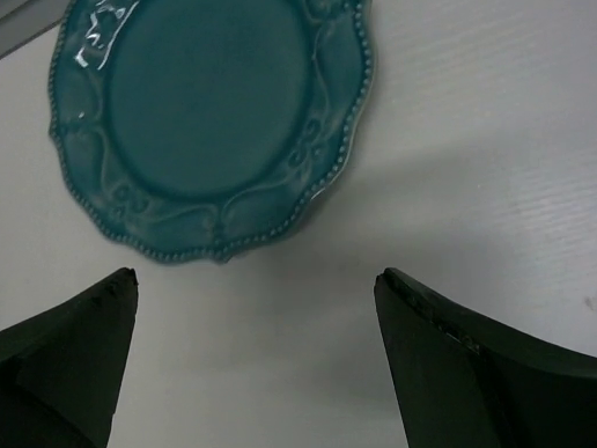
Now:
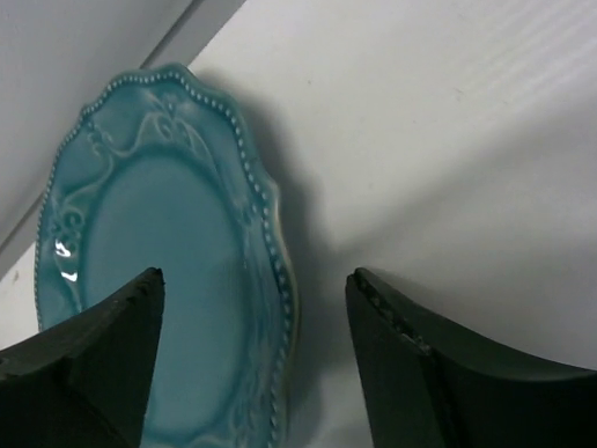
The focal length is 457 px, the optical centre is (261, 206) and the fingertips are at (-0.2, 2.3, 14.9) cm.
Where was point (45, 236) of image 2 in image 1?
[73, 29]
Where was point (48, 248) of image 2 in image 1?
[75, 40]
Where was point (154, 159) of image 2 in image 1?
out of view
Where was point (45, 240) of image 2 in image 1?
[73, 32]
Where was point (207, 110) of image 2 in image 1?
out of view
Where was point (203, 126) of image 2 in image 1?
out of view
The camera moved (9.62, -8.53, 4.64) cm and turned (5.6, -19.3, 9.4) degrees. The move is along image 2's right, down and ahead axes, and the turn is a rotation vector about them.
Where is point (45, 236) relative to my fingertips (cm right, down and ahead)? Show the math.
Match in image 1: (73, 29)
Lens distortion: small
Corrected for the turn = (73, 29) rotated by (-5.6, 19.3, -9.4) degrees = (219, 108)
Parallax in x = 219 - 45 = 174 px
Pixels from centre = 219 - 261 = -42 px
Depth = (focal length × move right - pixels from centre × move ahead) / parallax = (457 × 9.62 - (-42) × 4.64) / 174 = (4396.34 - (-194.88)) / 174 = 4591.22 / 174 = 26.4 cm
Right of the camera = (x - centre x) × depth / focal length = (45 - 261) × 26.4 / 457 = -12.5 cm
Down from the camera = (y - centre y) × depth / focal length = (236 - 206) × 26.4 / 457 = 1.7 cm
From the fingertips = (right, down, depth) - fingertips = (-12.5, 1.7, 26.4) - (-0.2, 2.3, 14.9) = (-12.3, -0.6, 11.5) cm
Between the fingers? no
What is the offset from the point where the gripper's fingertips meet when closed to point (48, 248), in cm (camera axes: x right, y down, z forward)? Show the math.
Match in image 1: (75, 40)
Lens distortion: small
Corrected for the turn = (75, 40) rotated by (-5.6, 19.3, -9.4) degrees = (222, 117)
Parallax in x = 222 - 48 = 174 px
Pixels from centre = 222 - 261 = -39 px
Depth = (focal length × move right - pixels from centre × move ahead) / parallax = (457 × 9.62 - (-39) × 4.64) / 174 = (4396.34 - (-180.96)) / 174 = 4577.3 / 174 = 26.3 cm
Right of the camera = (x - centre x) × depth / focal length = (48 - 261) × 26.3 / 457 = -12.3 cm
Down from the camera = (y - centre y) × depth / focal length = (248 - 206) × 26.3 / 457 = 2.4 cm
From the fingertips = (right, down, depth) - fingertips = (-12.3, 2.4, 26.3) - (-0.2, 2.3, 14.9) = (-12.1, 0.1, 11.4) cm
Between the fingers? no
